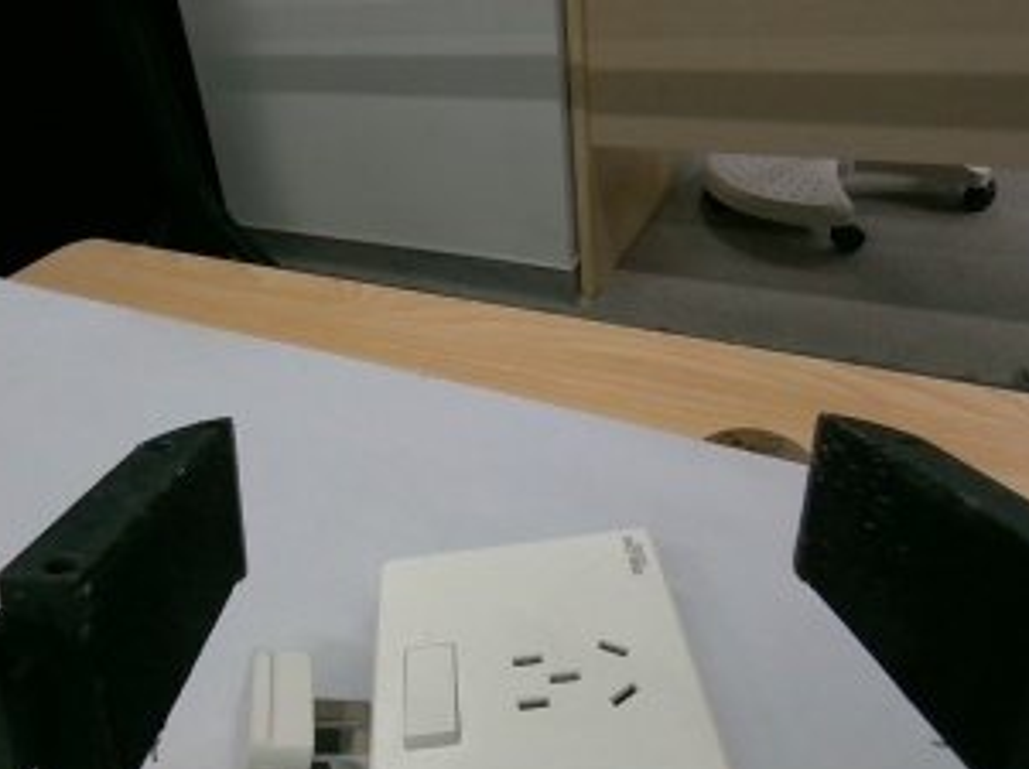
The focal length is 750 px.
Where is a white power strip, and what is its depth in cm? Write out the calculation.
Position in the image: (541, 709)
Endpoints: (377, 675), (695, 675)
Size in the image = 695 - 377 = 318 px
Actual size ≈ 8.4 cm
Distance = focal length × actual size / size in the image = 750 × 8.4 / 318 = 19.8 cm
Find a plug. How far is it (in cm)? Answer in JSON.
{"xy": [305, 733], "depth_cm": 18.5}
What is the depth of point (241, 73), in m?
1.590
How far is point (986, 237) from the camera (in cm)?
157.2
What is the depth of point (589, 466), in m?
0.292
